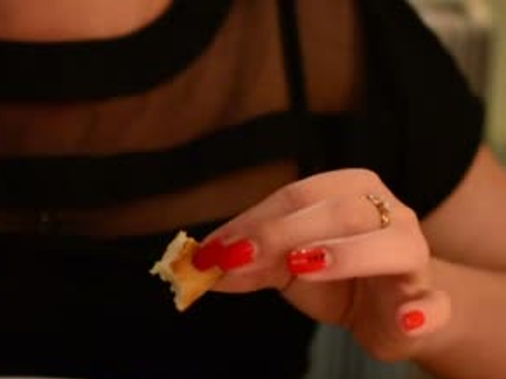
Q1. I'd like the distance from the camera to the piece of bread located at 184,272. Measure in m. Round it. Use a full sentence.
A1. The piece of bread located at 184,272 is at a depth of 0.90 meters.

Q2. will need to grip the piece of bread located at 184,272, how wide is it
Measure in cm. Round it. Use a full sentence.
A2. The true width of the piece of bread located at 184,272 is 3 centimeters.

